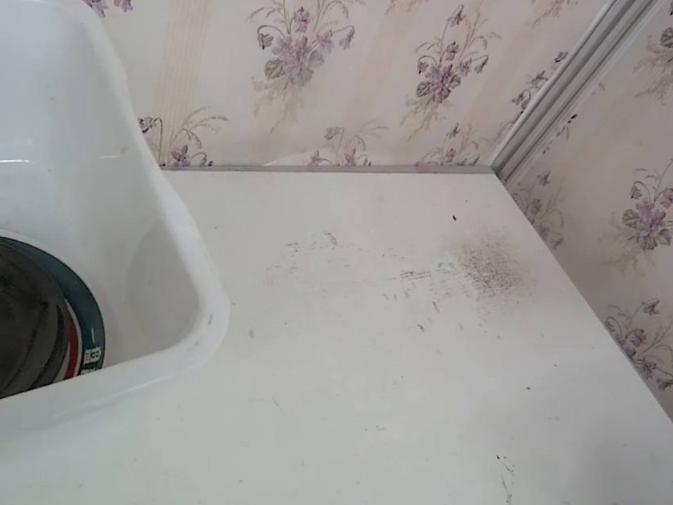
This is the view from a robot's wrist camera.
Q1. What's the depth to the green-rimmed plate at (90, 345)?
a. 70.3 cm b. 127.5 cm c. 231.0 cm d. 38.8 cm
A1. d.

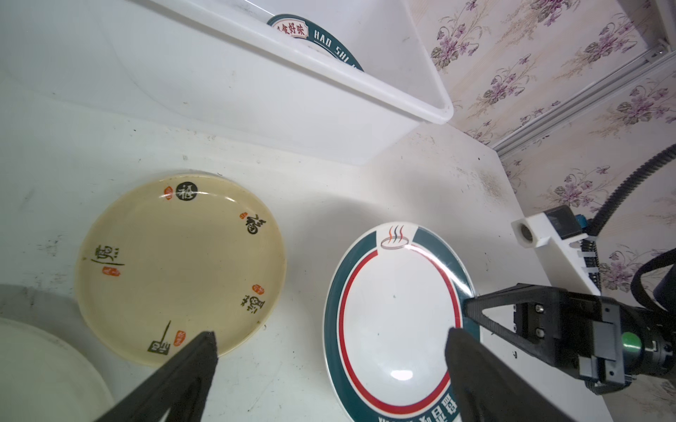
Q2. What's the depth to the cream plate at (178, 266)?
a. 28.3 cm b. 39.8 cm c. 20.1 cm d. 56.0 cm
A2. c.

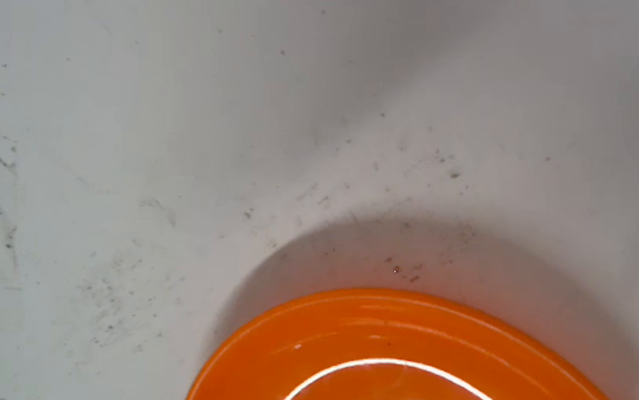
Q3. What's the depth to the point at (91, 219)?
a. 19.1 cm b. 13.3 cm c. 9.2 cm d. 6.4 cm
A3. a.

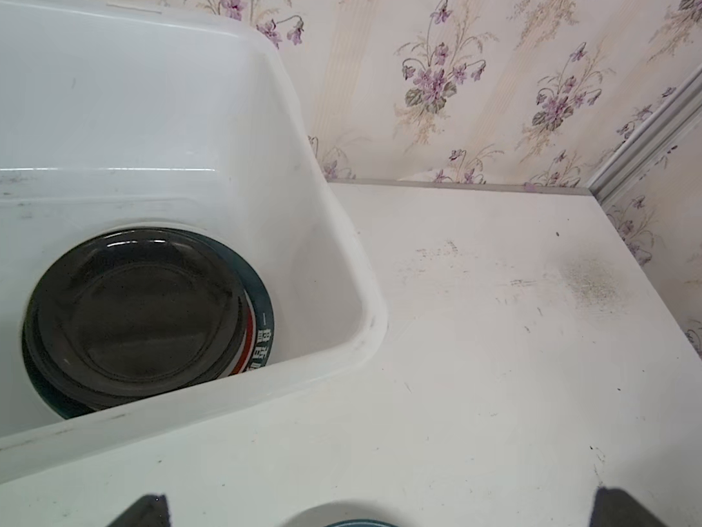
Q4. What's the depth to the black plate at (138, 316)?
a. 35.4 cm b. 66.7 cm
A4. a.

